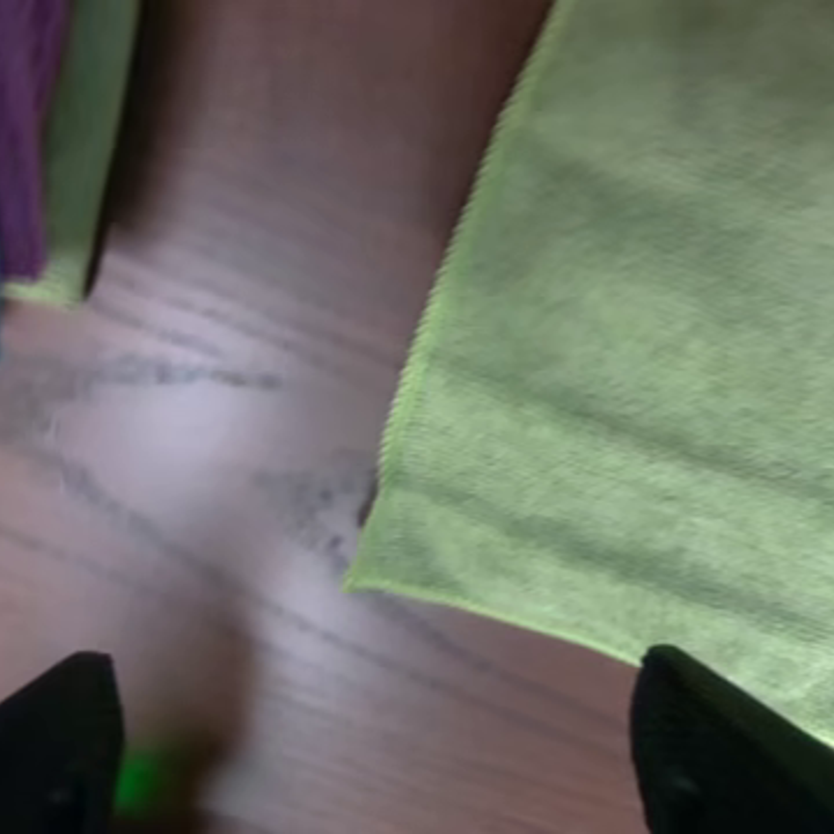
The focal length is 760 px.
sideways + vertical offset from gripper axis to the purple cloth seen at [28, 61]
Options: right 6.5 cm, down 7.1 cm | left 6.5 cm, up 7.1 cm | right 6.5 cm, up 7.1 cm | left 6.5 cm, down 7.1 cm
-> left 6.5 cm, up 7.1 cm
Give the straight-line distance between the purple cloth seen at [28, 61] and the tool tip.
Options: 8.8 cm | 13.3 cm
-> 13.3 cm
